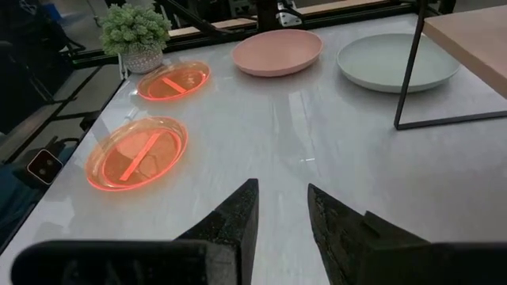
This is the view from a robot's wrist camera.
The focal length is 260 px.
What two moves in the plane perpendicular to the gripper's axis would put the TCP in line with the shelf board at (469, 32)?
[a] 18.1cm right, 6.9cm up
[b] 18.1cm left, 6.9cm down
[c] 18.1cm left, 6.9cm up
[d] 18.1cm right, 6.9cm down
[a]
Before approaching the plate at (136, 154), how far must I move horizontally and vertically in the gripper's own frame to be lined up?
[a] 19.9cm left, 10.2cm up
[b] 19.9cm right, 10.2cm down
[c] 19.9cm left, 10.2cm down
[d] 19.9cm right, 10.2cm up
[c]
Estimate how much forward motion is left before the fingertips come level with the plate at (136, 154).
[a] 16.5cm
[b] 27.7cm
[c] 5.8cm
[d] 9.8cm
[b]
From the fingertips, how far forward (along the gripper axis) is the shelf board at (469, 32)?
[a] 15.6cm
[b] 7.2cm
[a]
